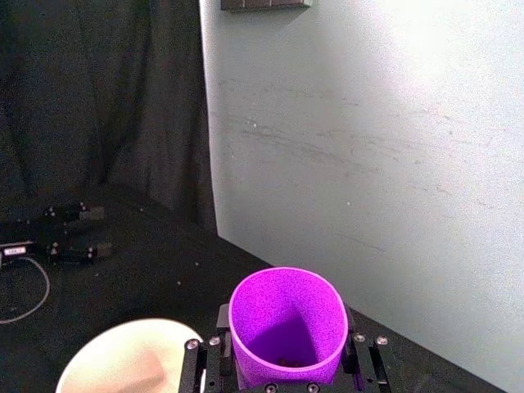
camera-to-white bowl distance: 359 mm
